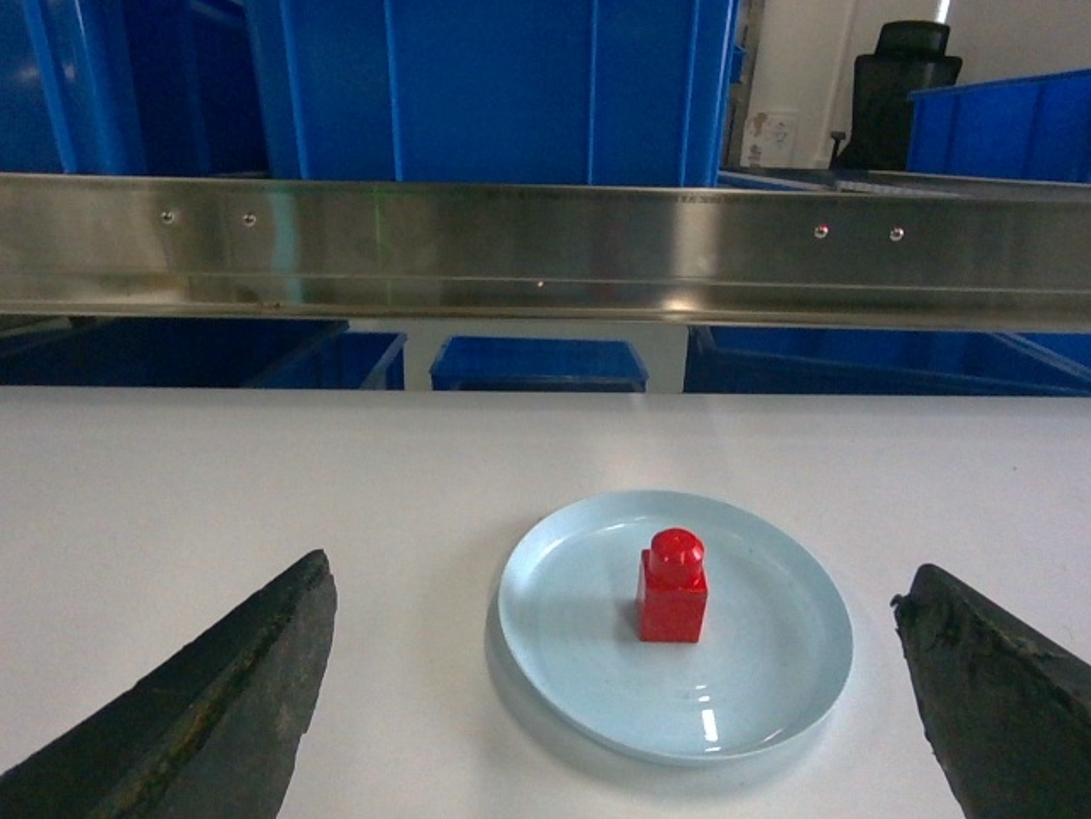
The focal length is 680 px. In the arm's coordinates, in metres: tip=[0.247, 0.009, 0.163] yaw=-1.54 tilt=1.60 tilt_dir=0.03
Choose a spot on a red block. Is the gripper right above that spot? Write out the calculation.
Red block: pixel (672, 589)
Where the gripper would land: below the image
Error right in the image ~ 0.049 m
Error up in the image ~ 0.178 m
Image right, in the arm's axes = (cos(yaw), sin(yaw)) = (cos(-1.54), sin(-1.54)) = (0.031, -1.000)
Image up, in the arm's axes = (-sin(yaw), cos(yaw)) = (1.000, 0.031)
Move = error right * image right + error up * image up = 0.049 * (0.031, -1.000) + 0.178 * (1.000, 0.031) = (0.180, -0.043) m
Goal = tip + move = (0.247, 0.009) + (0.180, -0.043) = (0.427, -0.034) m
Length of the move = sqrt(0.180**2 + (-0.043)**2) = 0.185 m
Lined up (within 0.02 m)? 0.185 >= 0.02, so no
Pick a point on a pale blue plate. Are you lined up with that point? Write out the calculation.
Pale blue plate: pixel (733, 695)
Where the gripper would land: below the image
Error right in the image ~ 0.078 m
Error up in the image ~ 0.145 m
Image right, in the arm's axes = (cos(yaw), sin(yaw)) = (cos(-1.54), sin(-1.54)) = (0.031, -1.000)
Image up, in the arm's axes = (-sin(yaw), cos(yaw)) = (1.000, 0.031)
Move = error right * image right + error up * image up = 0.078 * (0.031, -1.000) + 0.145 * (1.000, 0.031) = (0.147, -0.074) m
Goal = tip + move = (0.247, 0.009) + (0.147, -0.074) = (0.394, -0.065) m
Length of the move = sqrt(0.147**2 + (-0.074)**2) = 0.165 m
Lined up (within 0.02 m)? 0.165 >= 0.02, so no
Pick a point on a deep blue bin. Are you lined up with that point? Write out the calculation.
Deep blue bin: pixel (597, 92)
Where the gripper would land: below the image
Error right in the image ~ 0.012 m
Error up in the image ~ 0.422 m
Image right, in the arm's axes = (cos(yaw), sin(yaw)) = (cos(-1.54), sin(-1.54)) = (0.031, -1.000)
Image up, in the arm's axes = (-sin(yaw), cos(yaw)) = (1.000, 0.031)
Move = error right * image right + error up * image up = 0.012 * (0.031, -1.000) + 0.422 * (1.000, 0.031) = (0.422, 0.001) m
Goal = tip + move = (0.247, 0.009) + (0.422, 0.001) = (0.669, 0.010) m
Length of the move = sqrt(0.422**2 + 0.001**2) = 0.422 m
Lined up (within 0.02 m)? 0.422 >= 0.02, so no
